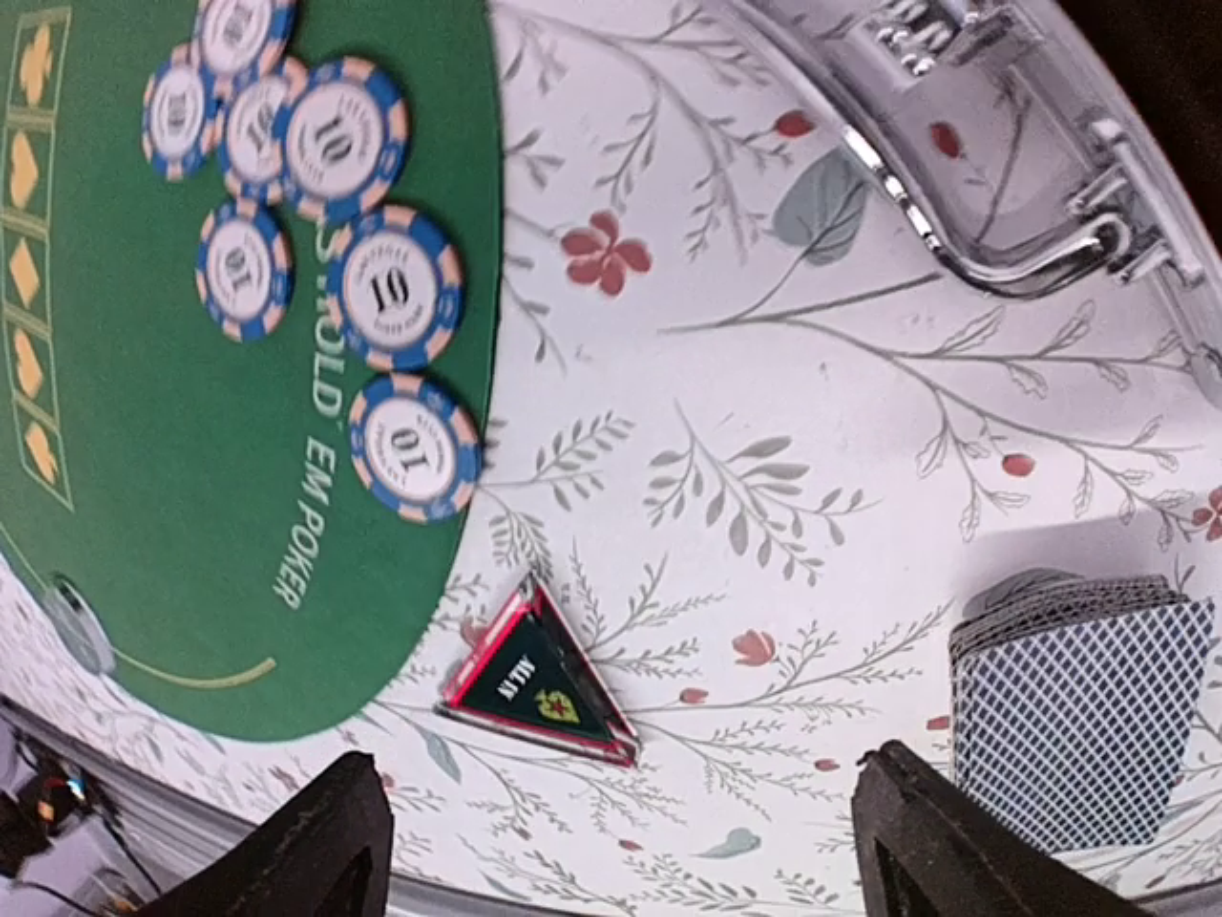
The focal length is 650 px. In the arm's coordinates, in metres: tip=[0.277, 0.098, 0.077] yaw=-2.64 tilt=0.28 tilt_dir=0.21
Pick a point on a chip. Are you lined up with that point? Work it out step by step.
Chip: at (413, 440)
Spot straight below the gripper: (694, 567)
Offset right in the image ≈ -0.071 m
Offset up in the image ≈ 0.030 m
Image right, in the arm's axes = (cos(yaw), sin(yaw)) = (cos(-2.64), sin(-2.64)) = (-0.877, -0.481)
Image up, in the arm's axes = (-sin(yaw), cos(yaw)) = (0.481, -0.877)
Move = offset right · image right + offset up · image up = -0.071 · (-0.877, -0.481) + 0.030 · (0.481, -0.877) = (0.077, 0.008) m
New position = tip + move = (0.277, 0.098) + (0.077, 0.008) = (0.354, 0.106) m
Distance to move = √(0.077² + 0.008²) = 0.077 m
Lined up (within 0.02 m)? 0.077 ≥ 0.02, so no
